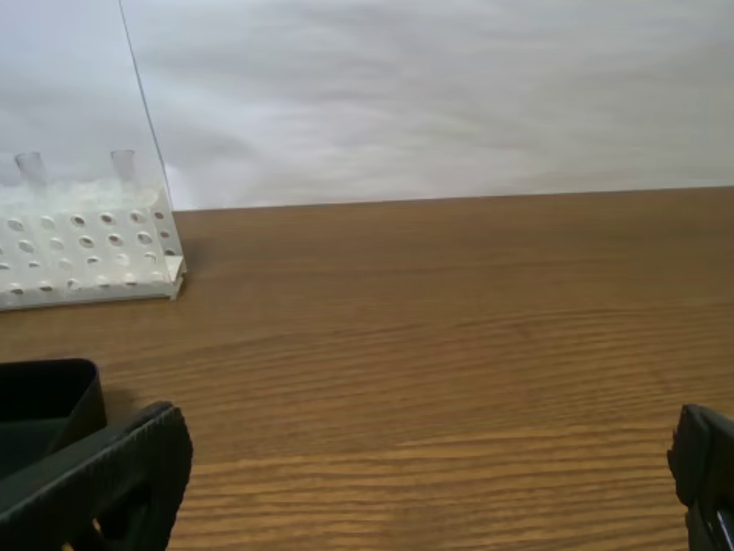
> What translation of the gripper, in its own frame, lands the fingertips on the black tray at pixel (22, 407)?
The hand-frame displacement from the fingertips to the black tray at pixel (22, 407) is 262 mm to the left, 148 mm down and 162 mm forward.
